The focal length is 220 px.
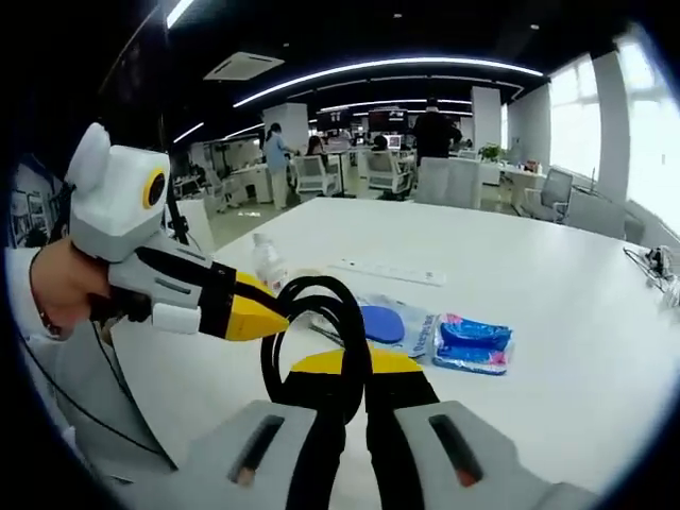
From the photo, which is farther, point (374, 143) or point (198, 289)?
point (374, 143)

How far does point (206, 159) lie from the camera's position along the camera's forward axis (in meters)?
4.422

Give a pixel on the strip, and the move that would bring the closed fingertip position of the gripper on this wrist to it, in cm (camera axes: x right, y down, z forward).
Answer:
(388, 273), offset (7.7, 0.7, 40.6)

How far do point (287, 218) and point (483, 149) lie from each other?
3.284 metres

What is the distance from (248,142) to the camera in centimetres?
478.0

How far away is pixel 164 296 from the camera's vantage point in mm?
90

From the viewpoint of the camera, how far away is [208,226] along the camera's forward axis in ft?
6.117

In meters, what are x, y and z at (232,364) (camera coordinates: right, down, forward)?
(-0.206, 0.203, 0.308)

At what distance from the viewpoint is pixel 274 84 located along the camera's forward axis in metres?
3.628

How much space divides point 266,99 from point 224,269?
6100 millimetres

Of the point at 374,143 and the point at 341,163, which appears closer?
the point at 374,143

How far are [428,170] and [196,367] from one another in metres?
1.680

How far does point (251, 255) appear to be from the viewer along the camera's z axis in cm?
67.3

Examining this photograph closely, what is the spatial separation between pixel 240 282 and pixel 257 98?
5887mm

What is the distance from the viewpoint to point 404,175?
9.090ft

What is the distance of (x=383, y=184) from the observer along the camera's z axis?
280.9 centimetres

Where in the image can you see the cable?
(319, 319)

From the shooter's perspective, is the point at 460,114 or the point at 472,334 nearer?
the point at 472,334

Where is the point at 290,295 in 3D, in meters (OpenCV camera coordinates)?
(-0.048, 0.038, 0.170)
